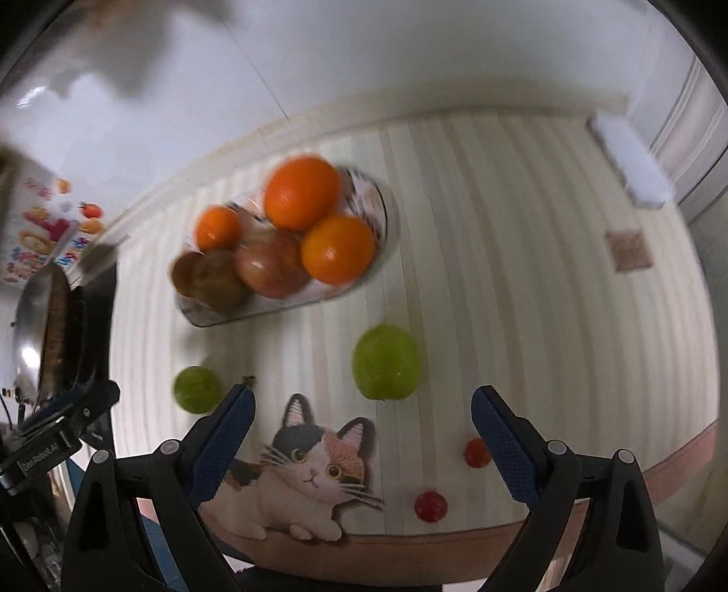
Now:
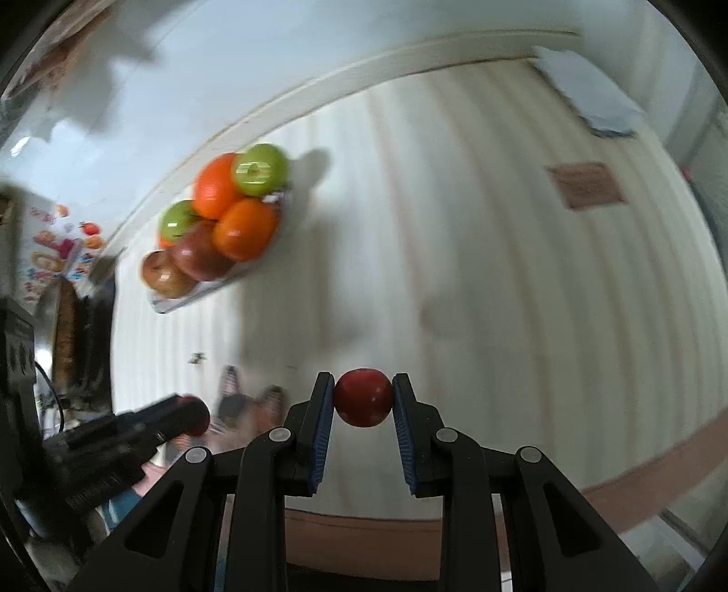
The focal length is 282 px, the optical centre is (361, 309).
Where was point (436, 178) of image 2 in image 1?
[521, 229]
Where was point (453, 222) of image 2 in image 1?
[536, 274]
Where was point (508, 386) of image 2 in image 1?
[569, 413]
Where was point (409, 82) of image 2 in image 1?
[486, 122]
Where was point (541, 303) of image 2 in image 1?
[595, 349]
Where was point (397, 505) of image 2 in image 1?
[479, 517]
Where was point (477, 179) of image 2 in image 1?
[554, 236]
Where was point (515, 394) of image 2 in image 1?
[573, 419]
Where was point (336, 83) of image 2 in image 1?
[415, 102]
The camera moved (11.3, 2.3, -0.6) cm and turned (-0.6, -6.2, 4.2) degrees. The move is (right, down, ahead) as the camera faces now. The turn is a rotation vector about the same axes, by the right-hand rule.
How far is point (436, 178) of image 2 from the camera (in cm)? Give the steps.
In image 1: (521, 229)
Lens distortion: too large to triangulate
Depth by eye ≈ 23.3 cm
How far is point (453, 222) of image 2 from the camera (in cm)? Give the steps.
In image 1: (536, 274)
Lens distortion: too large to triangulate
Depth by eye ≈ 22.0 cm
